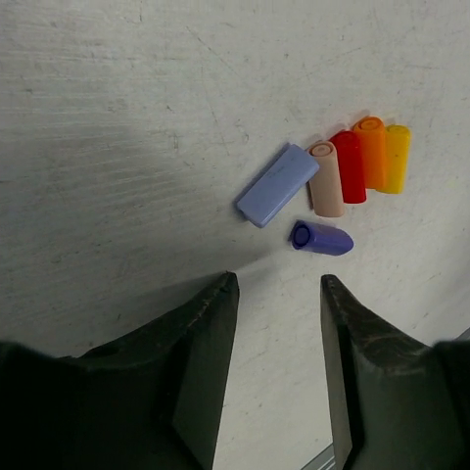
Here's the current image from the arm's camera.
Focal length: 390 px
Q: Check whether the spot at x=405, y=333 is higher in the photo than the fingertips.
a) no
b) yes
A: a
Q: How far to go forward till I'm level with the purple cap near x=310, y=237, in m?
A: 0.020 m
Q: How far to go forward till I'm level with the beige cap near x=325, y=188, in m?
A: 0.028 m
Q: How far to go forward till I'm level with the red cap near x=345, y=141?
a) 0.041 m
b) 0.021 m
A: a
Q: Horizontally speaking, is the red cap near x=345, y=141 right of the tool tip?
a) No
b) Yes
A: b
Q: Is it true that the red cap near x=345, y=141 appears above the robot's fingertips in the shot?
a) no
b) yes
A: b
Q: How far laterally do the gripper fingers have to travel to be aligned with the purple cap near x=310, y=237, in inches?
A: Right 0.5 in
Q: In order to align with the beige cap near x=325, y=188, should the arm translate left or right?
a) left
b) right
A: b
